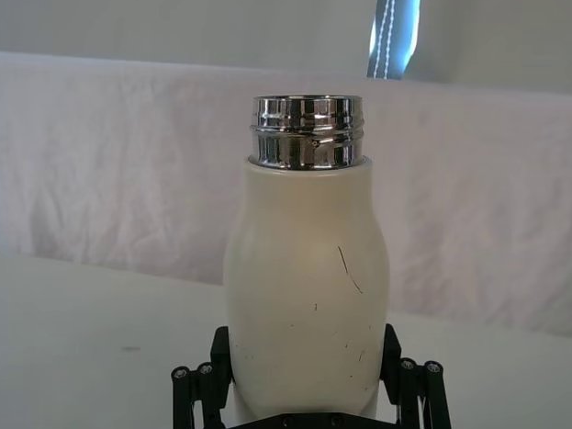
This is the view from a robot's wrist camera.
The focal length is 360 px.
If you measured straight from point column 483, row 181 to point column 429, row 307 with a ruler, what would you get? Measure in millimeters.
About 209 millimeters.
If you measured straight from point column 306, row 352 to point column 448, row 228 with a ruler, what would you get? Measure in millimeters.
About 460 millimeters.
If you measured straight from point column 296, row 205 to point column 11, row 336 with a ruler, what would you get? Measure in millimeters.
About 432 millimeters.
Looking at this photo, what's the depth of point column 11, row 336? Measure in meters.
About 0.394 meters.
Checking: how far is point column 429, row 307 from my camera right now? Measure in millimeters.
About 564 millimeters.
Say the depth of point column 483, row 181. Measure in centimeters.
About 50.5 centimeters.
